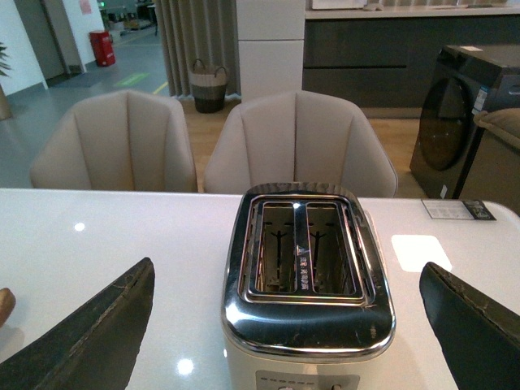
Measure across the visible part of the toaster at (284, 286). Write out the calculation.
Real size ≈ 15.0 cm
Edges: (223, 286), (387, 286)
Apparent size = 387 - 223 = 164 px
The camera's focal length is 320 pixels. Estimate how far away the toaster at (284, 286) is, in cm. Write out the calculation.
Depth = focal length × real size / apparent size = 320 × 15.0 / 164 = 29.3 cm
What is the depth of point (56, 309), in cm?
50.5
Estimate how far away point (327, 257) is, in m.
0.450
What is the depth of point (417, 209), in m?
0.720
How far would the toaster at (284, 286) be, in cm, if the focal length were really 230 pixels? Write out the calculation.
Depth = focal length × real size / apparent size = 230 × 15.0 / 164 = 21.0 cm
